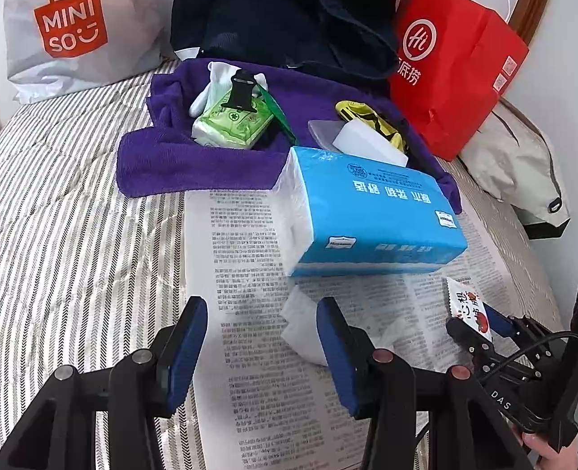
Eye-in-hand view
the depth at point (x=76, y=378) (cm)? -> 6 centimeters
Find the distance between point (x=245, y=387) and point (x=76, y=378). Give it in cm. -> 11 centimeters
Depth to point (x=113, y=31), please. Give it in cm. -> 22 centimeters
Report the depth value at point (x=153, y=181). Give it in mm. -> 202 millimeters
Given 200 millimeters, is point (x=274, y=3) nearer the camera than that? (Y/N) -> N
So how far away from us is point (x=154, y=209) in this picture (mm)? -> 200 millimeters
